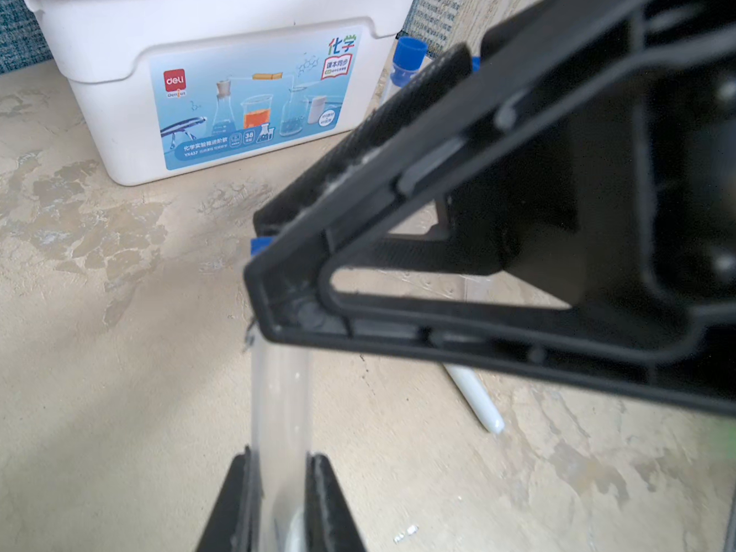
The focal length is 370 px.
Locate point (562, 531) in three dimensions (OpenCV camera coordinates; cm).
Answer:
(11.2, 14.4, 26.2)

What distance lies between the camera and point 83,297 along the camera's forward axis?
0.776 feet

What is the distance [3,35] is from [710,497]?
2.454 ft

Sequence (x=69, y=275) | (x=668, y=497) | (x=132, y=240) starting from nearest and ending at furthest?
(x=69, y=275) < (x=132, y=240) < (x=668, y=497)

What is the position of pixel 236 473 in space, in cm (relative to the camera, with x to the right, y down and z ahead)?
(-2.7, 3.8, 7.4)

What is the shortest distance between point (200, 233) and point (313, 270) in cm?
26.7

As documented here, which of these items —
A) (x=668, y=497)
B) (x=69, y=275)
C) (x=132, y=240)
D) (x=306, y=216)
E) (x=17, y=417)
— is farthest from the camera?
(x=668, y=497)

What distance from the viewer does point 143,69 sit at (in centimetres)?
22.4

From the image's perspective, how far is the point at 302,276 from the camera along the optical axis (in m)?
0.068

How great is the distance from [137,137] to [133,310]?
129 millimetres

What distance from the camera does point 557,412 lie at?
1.005ft

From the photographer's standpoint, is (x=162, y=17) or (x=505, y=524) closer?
(x=162, y=17)

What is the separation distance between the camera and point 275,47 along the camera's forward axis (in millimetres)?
276

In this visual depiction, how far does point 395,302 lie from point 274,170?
323 millimetres

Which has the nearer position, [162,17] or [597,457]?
[162,17]

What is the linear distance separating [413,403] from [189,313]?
17.2 centimetres

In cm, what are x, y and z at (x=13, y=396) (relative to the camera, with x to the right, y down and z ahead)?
(-22.2, 7.2, 19.2)

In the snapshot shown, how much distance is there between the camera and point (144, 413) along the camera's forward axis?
21.3 cm

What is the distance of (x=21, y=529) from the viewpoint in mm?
165

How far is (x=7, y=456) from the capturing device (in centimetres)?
17.7

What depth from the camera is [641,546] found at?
0.273 meters

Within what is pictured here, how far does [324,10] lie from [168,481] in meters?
0.324

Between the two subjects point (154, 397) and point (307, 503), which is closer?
point (307, 503)
